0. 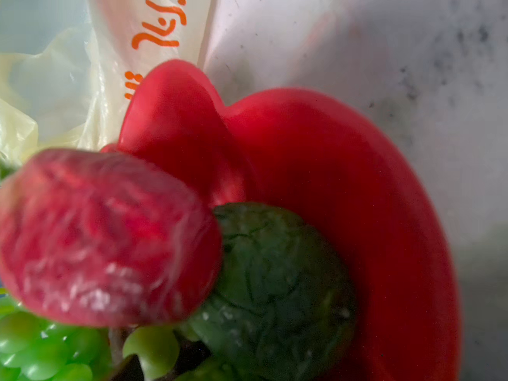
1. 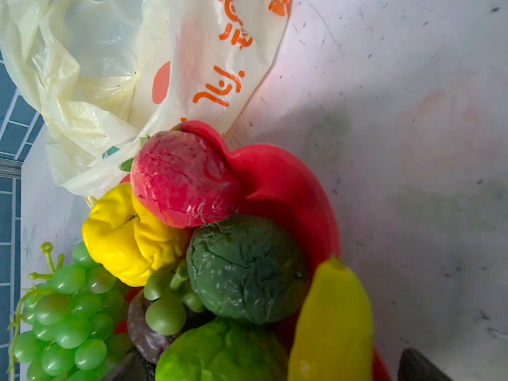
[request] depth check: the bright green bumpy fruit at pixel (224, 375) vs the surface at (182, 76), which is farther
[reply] the surface at (182, 76)
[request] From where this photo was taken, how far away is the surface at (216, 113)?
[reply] 19.7 centimetres
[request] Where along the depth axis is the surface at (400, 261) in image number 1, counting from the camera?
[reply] 12.6 centimetres
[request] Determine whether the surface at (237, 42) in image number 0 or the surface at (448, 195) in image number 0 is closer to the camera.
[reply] the surface at (448, 195) in image number 0
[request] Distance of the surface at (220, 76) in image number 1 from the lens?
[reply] 19.2 centimetres
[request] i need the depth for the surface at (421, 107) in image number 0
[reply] 9.1 centimetres
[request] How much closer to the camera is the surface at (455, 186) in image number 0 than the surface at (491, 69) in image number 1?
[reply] 3.4 centimetres
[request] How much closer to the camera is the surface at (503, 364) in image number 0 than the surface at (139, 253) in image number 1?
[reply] 8.6 centimetres
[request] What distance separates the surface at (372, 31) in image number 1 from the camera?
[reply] 15.6 centimetres
